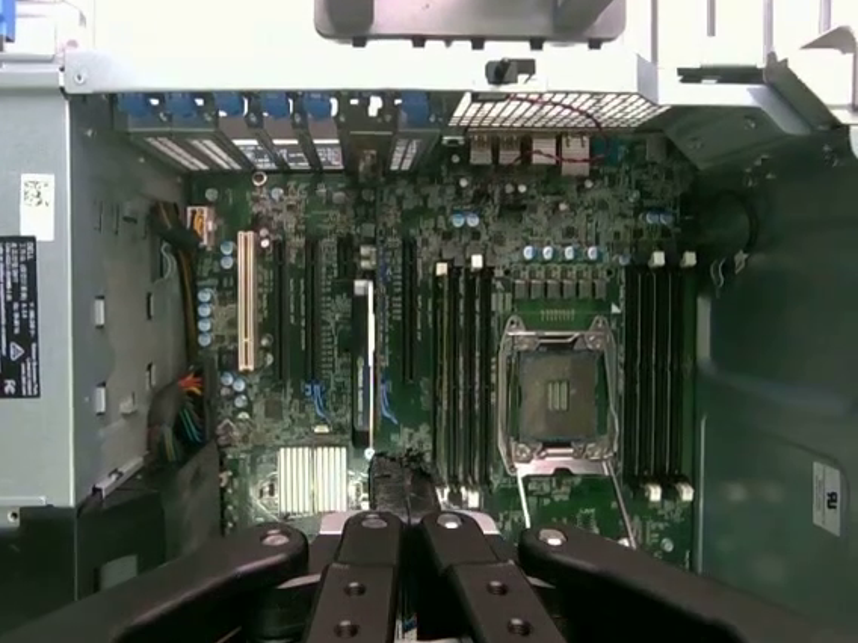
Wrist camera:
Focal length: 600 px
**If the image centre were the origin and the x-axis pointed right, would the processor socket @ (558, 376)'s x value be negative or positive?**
positive

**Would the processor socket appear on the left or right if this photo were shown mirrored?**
left

